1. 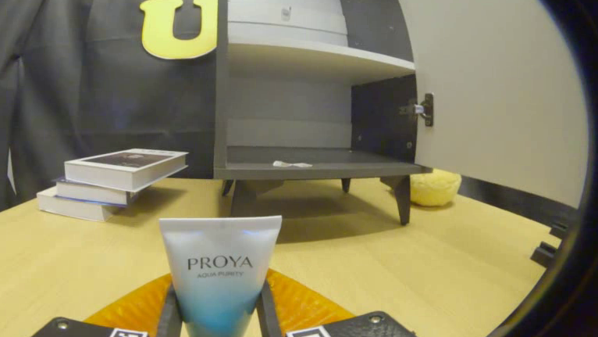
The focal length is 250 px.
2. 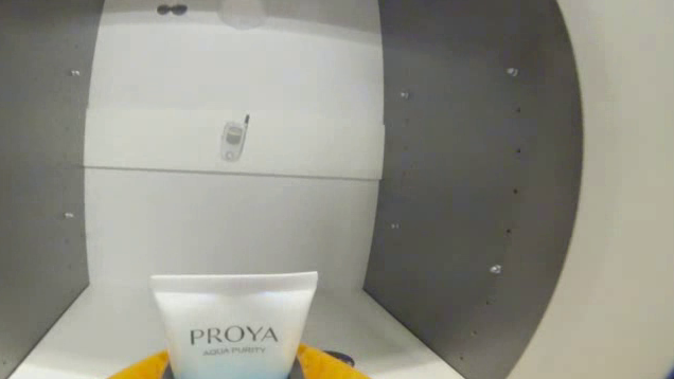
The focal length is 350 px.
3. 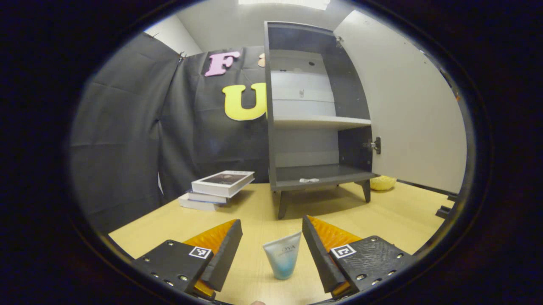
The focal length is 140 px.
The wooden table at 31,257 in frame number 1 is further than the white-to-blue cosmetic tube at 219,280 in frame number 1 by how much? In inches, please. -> 3 in.
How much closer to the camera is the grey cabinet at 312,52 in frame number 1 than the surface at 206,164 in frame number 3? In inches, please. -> 20 in.
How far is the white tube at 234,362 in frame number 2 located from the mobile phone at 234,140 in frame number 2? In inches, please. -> 13 in.
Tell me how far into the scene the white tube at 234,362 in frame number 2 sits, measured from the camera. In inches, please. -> 4 in.
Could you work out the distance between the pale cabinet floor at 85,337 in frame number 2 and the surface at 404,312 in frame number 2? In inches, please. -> 13 in.
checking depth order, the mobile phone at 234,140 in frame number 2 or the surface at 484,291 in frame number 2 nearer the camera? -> The surface at 484,291 in frame number 2.
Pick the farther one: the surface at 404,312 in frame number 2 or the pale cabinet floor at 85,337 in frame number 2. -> The surface at 404,312 in frame number 2.
